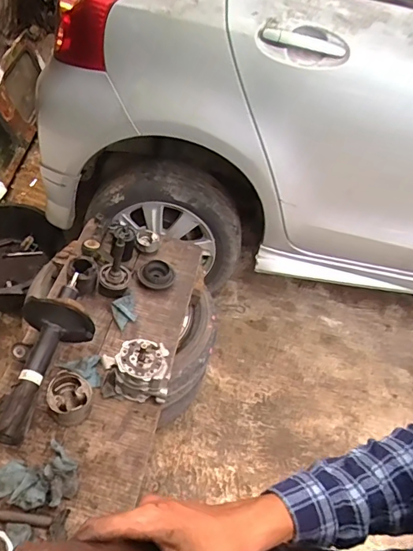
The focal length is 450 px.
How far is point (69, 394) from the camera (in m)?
0.895
